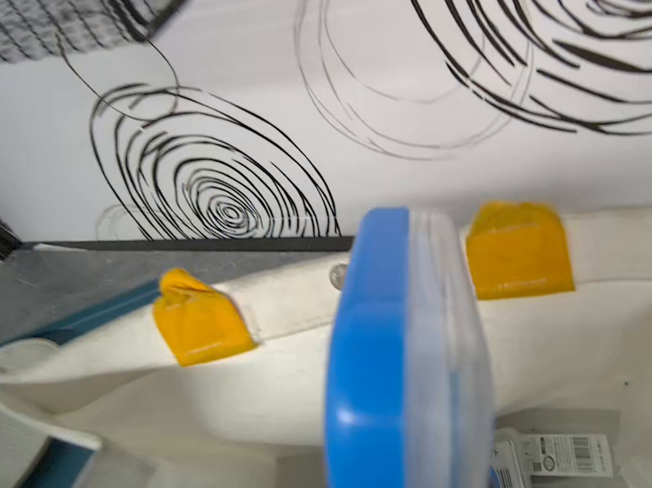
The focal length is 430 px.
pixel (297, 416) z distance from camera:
228 mm
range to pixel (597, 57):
282 mm
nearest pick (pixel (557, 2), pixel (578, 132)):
pixel (557, 2)
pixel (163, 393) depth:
224 mm
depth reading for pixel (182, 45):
419 mm
